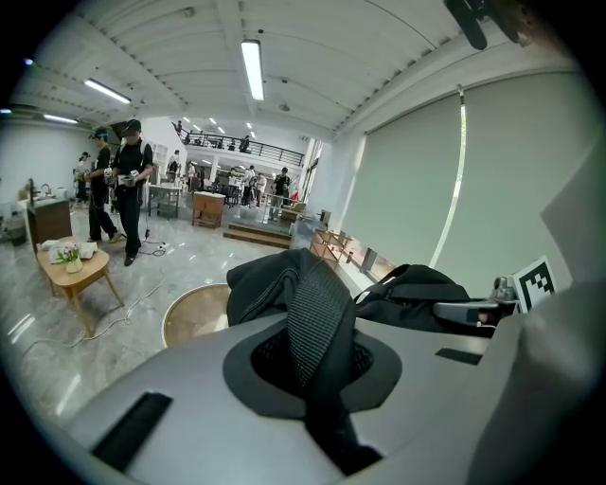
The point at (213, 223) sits 2.96m from the camera.
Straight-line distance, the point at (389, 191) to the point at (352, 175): 1.02m.
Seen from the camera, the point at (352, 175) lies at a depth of 2.29m.
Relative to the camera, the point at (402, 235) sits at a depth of 1.21m.
